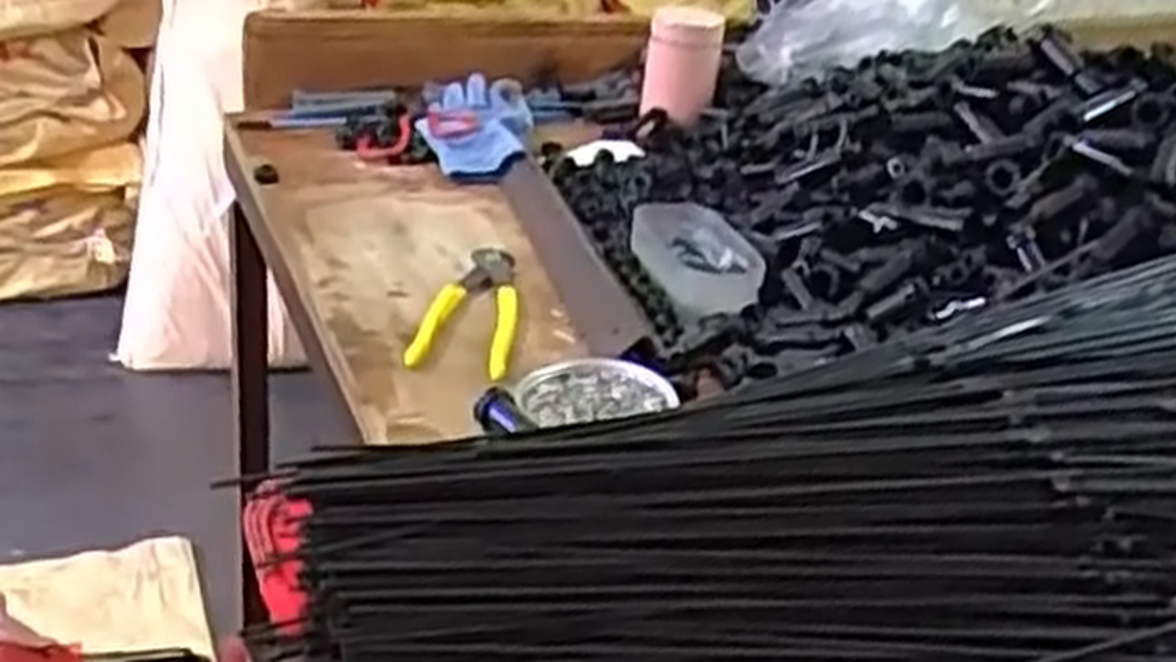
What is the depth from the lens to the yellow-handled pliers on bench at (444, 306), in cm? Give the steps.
Opposite edges: (492, 247), (492, 381)
Real size across the line of sight ≈ 8.6 cm
Size in pixels = 381 - 247 = 134 px
Focal length ≈ 1350 px
Depth = focal length × real size / size in pixels = 1350 × 8.6 / 134 = 86.6 cm
